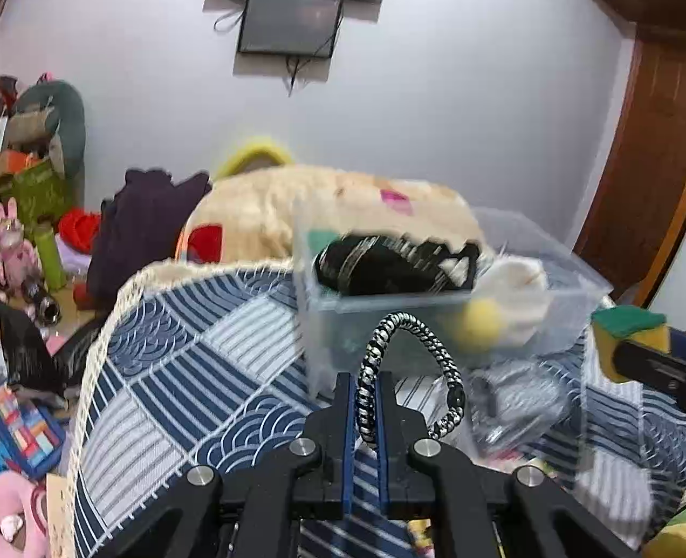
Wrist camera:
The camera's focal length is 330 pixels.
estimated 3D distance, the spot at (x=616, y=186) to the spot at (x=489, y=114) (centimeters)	106
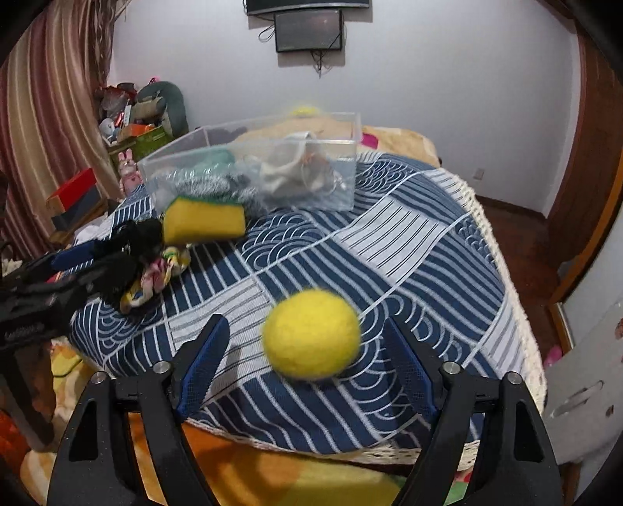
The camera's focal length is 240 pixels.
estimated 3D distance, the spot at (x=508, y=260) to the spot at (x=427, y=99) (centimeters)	112
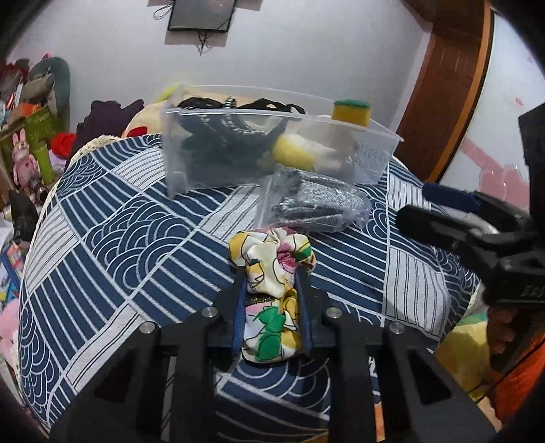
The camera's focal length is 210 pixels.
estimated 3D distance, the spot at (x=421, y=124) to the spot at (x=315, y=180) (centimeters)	224
